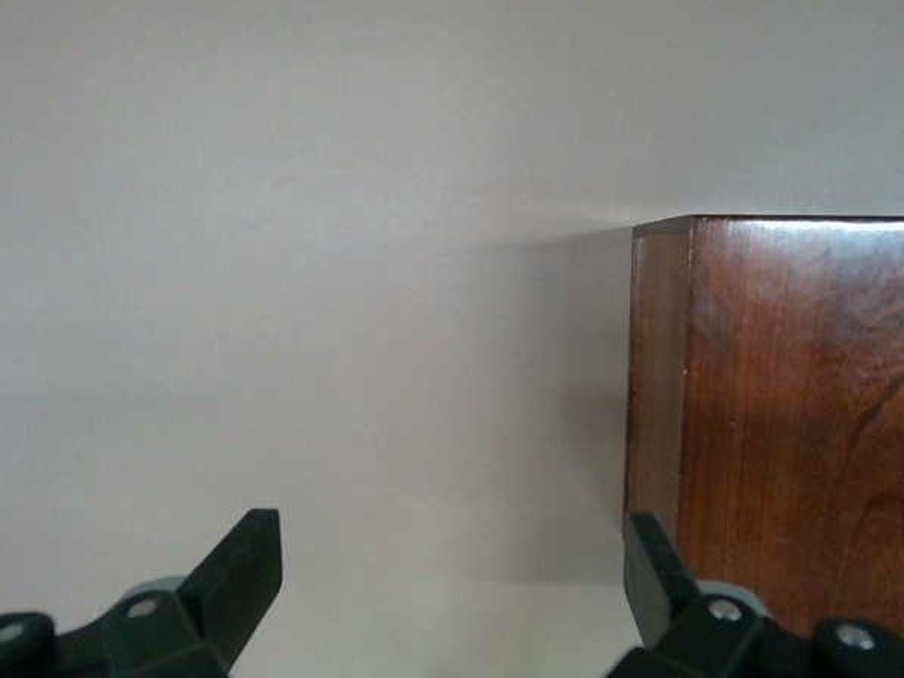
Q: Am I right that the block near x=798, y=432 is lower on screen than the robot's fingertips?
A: no
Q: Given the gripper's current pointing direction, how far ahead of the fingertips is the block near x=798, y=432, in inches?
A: 10.3in
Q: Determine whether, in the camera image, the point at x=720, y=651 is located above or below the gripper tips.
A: below
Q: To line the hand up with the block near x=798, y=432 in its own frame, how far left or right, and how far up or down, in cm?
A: right by 23.6cm, down by 4.2cm
